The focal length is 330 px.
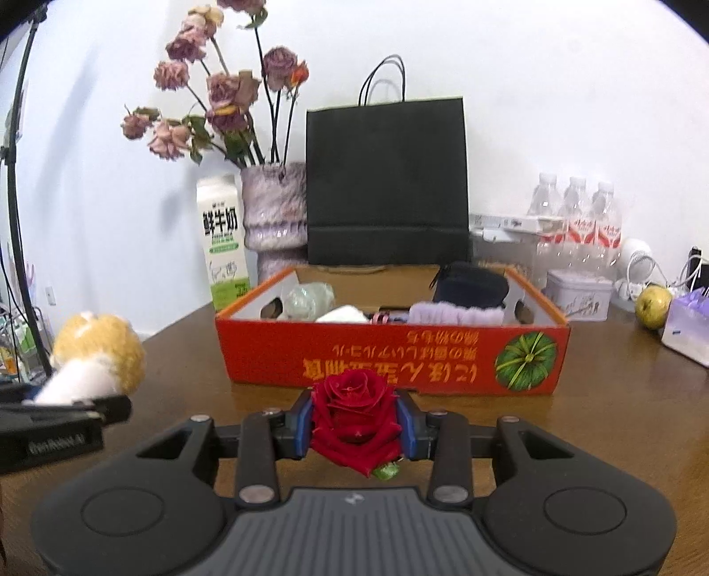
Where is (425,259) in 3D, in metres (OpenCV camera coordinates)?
(0.106, -0.091, 0.484)

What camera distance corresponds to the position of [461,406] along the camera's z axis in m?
0.269

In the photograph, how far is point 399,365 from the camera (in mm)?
279

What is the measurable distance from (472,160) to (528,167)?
0.347ft

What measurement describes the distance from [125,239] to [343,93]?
723 mm

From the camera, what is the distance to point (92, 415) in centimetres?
12.0

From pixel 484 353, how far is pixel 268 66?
469 mm

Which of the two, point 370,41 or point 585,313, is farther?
point 370,41

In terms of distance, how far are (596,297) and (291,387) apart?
457mm

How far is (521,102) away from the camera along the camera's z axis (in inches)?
17.40

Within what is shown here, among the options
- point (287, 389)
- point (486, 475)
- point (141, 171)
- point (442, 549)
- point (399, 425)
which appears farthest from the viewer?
point (141, 171)

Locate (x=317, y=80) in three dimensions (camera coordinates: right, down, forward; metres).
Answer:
(-0.074, -0.467, 0.515)

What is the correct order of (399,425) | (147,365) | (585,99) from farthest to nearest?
1. (585,99)
2. (147,365)
3. (399,425)

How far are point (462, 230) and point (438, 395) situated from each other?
271mm

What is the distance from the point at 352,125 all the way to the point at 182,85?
12.89 inches

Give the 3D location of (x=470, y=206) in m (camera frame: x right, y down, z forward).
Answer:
(0.208, -0.205, 0.546)

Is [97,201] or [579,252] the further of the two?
[97,201]

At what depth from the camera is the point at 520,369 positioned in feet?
0.859

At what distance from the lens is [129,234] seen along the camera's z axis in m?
0.762

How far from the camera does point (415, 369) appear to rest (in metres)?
0.279

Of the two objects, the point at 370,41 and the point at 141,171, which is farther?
the point at 141,171

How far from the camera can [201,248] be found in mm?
717

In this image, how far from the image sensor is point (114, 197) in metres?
0.733
